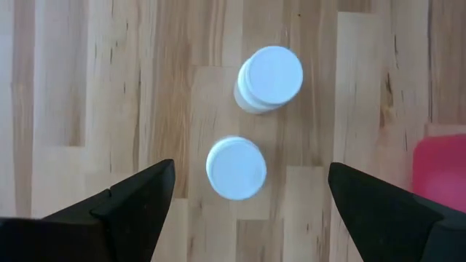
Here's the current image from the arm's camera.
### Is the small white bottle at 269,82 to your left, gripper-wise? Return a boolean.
False

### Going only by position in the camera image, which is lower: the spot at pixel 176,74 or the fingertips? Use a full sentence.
The fingertips are lower in the camera image.

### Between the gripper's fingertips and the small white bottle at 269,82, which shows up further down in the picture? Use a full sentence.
The gripper's fingertips are further down in the picture.

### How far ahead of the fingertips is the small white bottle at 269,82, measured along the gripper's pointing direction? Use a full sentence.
To be level with the small white bottle at 269,82, the gripper must still advance 4.9 cm.

